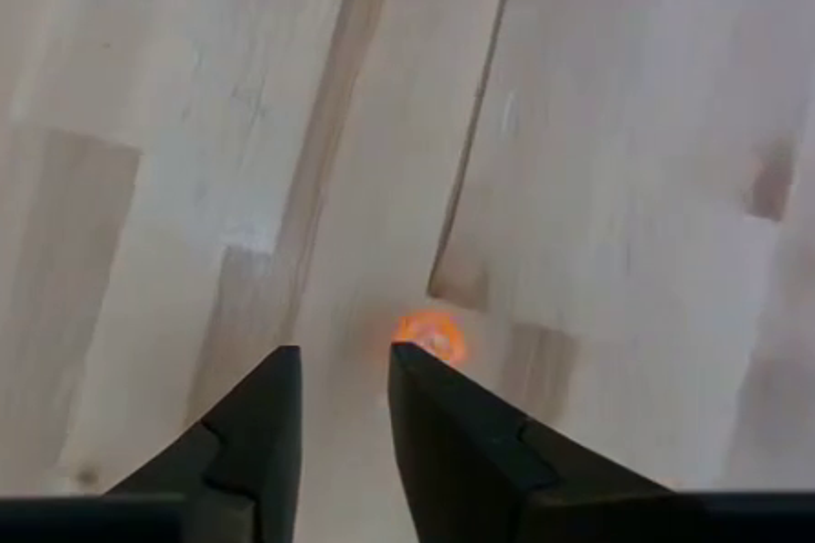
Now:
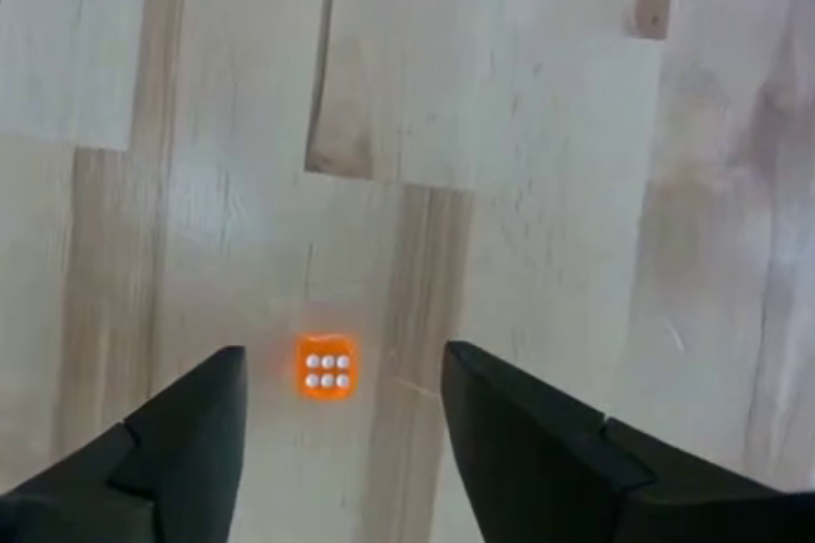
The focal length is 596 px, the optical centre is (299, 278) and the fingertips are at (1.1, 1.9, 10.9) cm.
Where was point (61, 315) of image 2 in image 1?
[189, 386]
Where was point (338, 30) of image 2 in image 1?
[472, 178]
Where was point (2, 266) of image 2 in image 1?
[147, 337]
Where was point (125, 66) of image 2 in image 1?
[280, 181]
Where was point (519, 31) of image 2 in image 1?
[639, 199]
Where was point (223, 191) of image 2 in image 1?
[351, 301]
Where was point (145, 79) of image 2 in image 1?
[297, 193]
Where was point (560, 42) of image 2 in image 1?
[677, 212]
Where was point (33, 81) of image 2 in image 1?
[200, 185]
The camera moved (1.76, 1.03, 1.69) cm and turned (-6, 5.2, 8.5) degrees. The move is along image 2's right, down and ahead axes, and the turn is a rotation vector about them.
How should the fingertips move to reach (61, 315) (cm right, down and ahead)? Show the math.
Match in image 1: (189, 386)
Lens distortion: small
Without the rotation = (189, 386) rotated by (6, -5.2, -8.5) degrees = (147, 343)
Disparity in x = 147 − 61 = 86 px
Pixels from centre = 147 − 299 = -152 px
Depth = (focal length × move right − pixels from centre × move ahead) / disparity = (596 × 1.76 − (-152) × 1.69) / 86 = (1048.96 − (-256.88)) / 86 = 1305.84 / 86 = 15.2 cm
Right of the camera = (x − centre x) × depth / focal length = (61 − 299) × 15.2 / 596 = -6.1 cm
Down from the camera = (y − centre y) × depth / focal length = (315 − 278) × 15.2 / 596 = 0.9 cm
Offset = (right, down, depth) − fingertips = (-6.1, 0.9, 15.2) − (1.1, 1.9, 10.9) = (-7.2, -1.0, 4.3) cm
Between the fingers? no
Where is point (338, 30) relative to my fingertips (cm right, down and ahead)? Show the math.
Match in image 1: (472, 178)
Lens distortion: small
Without the rotation = (472, 178) rotated by (6, -5.2, -8.5) degrees = (397, 95)
Disparity in y = 95 − 30 = 65 px
Pixels from centre = 95 − 278 = -183 px
Depth = (focal length × move down − pixels from centre × move ahead) / disparity = (596 × 1.03 − (-183) × 1.69) / 65 = (613.88 − (-309.27)) / 65 = 923.15 / 65 = 14.2 cm
Right of the camera = (x − centre x) × depth / focal length = (338 − 299) × 14.2 / 596 = 0.9 cm
Down from the camera = (y − centre y) × depth / focal length = (30 − 278) × 14.2 / 596 = -5.9 cm
Offset = (right, down, depth) − fingertips = (0.9, -5.9, 14.2) − (1.1, 1.9, 10.9) = (-0.2, -7.8, 3.3) cm
Between the fingers? no
